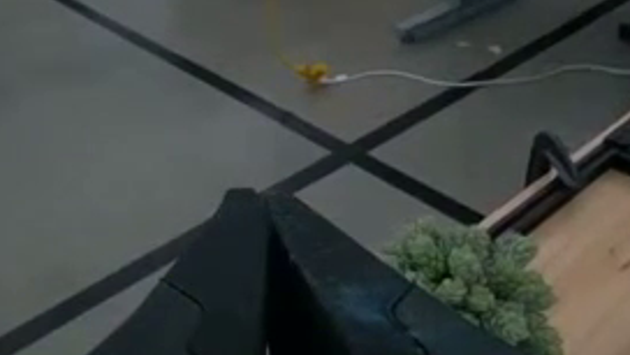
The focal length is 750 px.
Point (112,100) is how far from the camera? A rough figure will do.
The picture puts point (112,100) at a depth of 2.7 meters.

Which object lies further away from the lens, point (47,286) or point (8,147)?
Seen from the camera, of point (47,286) and point (8,147) the further one is point (8,147).

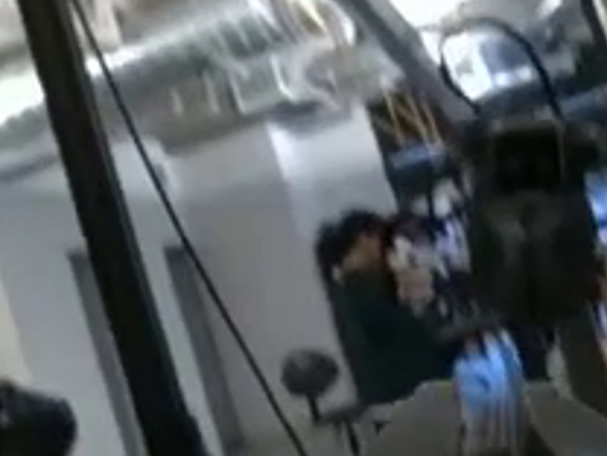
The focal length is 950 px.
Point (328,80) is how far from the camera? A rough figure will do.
The picture puts point (328,80) at a depth of 5.8 meters.

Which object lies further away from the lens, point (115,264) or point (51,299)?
Seen from the camera, of point (115,264) and point (51,299) the further one is point (51,299).

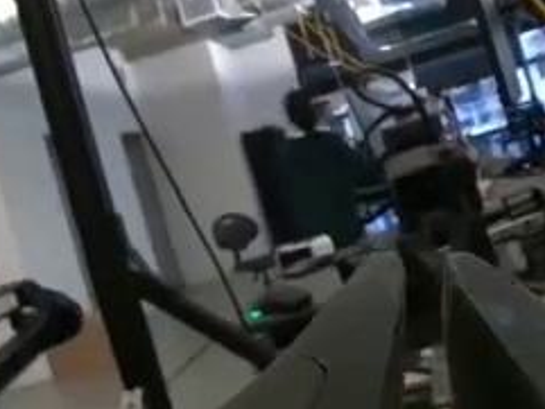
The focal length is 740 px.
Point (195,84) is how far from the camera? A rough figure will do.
The picture puts point (195,84) at a depth of 5.9 meters.

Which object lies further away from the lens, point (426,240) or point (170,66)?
Seen from the camera, of point (426,240) and point (170,66) the further one is point (170,66).

